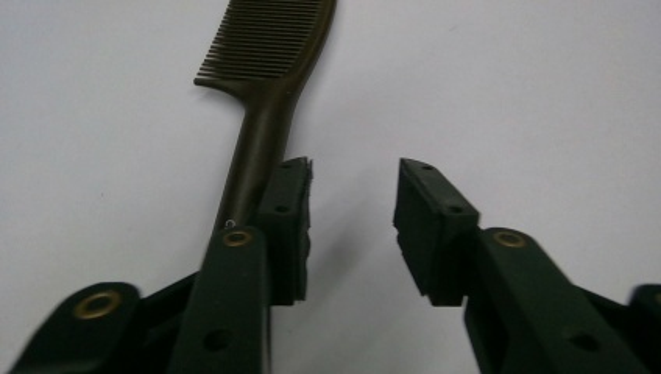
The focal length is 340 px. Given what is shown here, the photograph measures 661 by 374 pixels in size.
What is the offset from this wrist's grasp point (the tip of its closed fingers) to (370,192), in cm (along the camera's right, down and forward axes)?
(0.6, 0.0, 2.3)

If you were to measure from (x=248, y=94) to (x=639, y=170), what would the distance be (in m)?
0.17

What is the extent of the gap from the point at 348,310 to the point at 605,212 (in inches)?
4.38

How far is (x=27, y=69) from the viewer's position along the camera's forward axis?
14.7cm

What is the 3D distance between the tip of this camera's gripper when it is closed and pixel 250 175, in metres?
0.04

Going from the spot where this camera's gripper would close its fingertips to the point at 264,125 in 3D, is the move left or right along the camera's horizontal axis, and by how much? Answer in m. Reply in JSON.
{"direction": "left", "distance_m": 0.035}

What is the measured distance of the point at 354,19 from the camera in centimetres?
16.3

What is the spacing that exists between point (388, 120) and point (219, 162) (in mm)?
73

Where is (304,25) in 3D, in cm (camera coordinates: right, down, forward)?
(-1.2, -7.5, 15.6)

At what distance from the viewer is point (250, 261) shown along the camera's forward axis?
0.06m

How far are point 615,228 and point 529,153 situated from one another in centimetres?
4.3

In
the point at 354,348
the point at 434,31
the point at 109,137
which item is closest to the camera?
the point at 354,348

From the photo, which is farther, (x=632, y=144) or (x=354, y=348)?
(x=632, y=144)

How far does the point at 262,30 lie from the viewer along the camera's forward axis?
6.10 inches

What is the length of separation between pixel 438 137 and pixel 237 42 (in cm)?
9.8

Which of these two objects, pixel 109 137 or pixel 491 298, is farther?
pixel 109 137

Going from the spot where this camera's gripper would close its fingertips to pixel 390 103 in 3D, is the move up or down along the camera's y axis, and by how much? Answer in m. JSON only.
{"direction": "up", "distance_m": 0.039}

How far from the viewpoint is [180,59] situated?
0.498 ft

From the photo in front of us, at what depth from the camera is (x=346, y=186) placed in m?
0.14

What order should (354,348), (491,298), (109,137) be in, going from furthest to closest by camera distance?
(109,137), (354,348), (491,298)

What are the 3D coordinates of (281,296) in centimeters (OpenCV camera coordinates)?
(-1.1, 2.5, 7.8)

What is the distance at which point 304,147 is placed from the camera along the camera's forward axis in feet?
0.46

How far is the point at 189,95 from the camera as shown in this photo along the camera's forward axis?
0.15 m

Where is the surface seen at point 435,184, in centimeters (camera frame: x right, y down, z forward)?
(2.7, -0.1, 8.8)

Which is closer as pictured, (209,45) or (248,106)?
(248,106)

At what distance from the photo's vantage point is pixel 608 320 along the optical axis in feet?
0.21

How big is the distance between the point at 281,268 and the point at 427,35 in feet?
0.45
